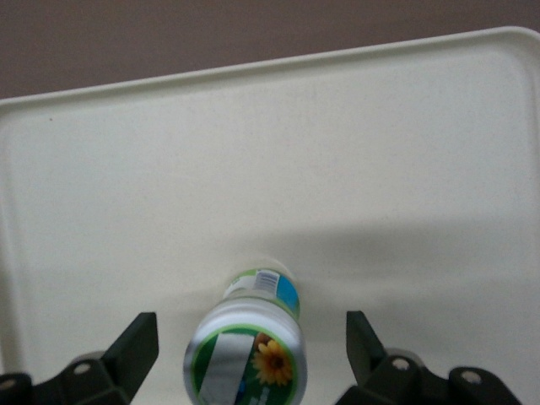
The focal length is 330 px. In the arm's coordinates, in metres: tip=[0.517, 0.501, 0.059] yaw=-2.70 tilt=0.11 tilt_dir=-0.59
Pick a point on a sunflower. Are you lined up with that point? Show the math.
Sunflower: pixel (271, 360)
Where the gripper would land: (253, 314)
Offset right in the image ≈ 0.010 m
Offset up in the image ≈ -0.015 m
Image right, in the arm's axes = (cos(yaw), sin(yaw)) = (cos(-2.70), sin(-2.70)) = (-0.904, -0.427)
Image up, in the arm's axes = (-sin(yaw), cos(yaw)) = (0.427, -0.904)
Move = offset right · image right + offset up · image up = 0.010 · (-0.904, -0.427) + (-0.015) · (0.427, -0.904) = (-0.015, 0.009) m
New position = tip + move = (0.517, 0.501) + (-0.015, 0.009) = (0.502, 0.510) m
Distance to move = √((-0.015)² + 0.009²) = 0.017 m
Lined up (within 0.02 m)? 0.017 < 0.02, so yes
